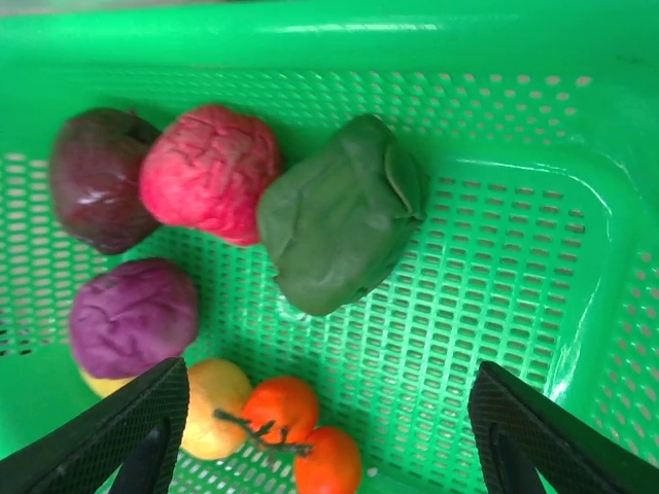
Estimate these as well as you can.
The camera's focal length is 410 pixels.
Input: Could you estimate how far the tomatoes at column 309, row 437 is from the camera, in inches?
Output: 9.0 inches.
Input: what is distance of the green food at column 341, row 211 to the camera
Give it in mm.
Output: 166 millimeters.
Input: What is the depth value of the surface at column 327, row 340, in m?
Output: 0.242 meters.
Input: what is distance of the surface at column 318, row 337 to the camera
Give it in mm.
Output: 245 millimeters.
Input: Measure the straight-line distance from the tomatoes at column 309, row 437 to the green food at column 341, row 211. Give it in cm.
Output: 13.8 centimeters.
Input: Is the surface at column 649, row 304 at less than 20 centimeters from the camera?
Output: Yes.
